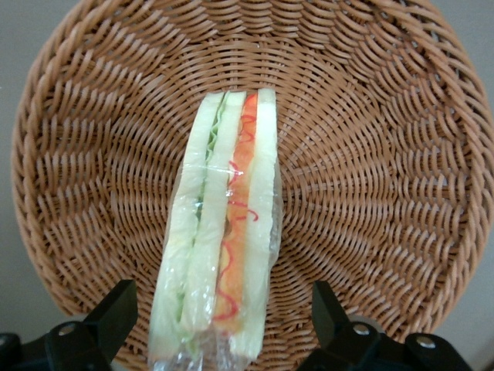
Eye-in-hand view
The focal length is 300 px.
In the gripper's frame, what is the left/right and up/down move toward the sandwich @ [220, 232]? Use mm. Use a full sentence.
The end effector points straight at the sandwich @ [220, 232] after shifting 1 mm left and 36 mm up.
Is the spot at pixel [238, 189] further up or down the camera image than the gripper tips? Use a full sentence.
In the camera image, the spot at pixel [238, 189] appears further up.
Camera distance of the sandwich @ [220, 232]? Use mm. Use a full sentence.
The distance between the lens and the sandwich @ [220, 232] is 139 mm.
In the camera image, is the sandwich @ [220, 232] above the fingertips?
Yes.
